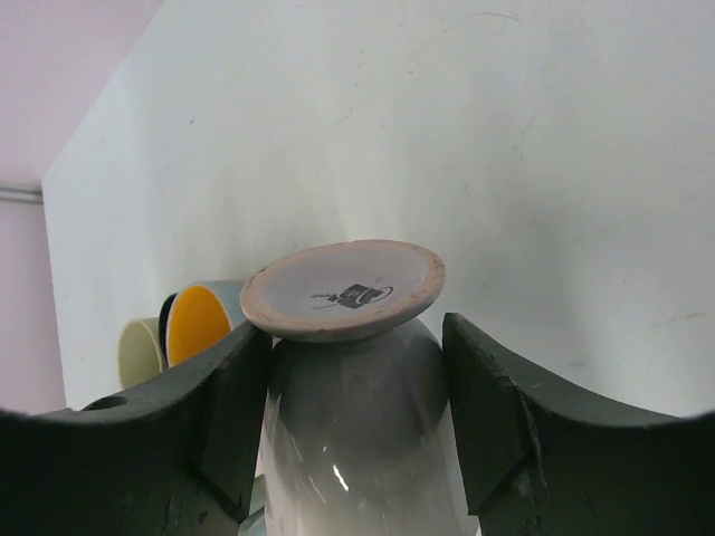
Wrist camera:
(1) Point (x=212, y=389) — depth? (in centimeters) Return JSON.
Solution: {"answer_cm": 8.5}
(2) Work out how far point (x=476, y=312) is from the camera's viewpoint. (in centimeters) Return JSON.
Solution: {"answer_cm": 28.7}
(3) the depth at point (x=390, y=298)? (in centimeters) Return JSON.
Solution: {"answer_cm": 12.4}
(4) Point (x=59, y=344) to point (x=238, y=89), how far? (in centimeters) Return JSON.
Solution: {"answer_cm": 66.1}
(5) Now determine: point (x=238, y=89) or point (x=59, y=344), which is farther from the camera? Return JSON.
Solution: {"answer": "point (x=59, y=344)"}
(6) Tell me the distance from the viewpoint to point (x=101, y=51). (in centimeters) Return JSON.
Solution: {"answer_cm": 59.9}
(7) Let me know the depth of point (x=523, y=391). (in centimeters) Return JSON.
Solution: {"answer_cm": 8.0}
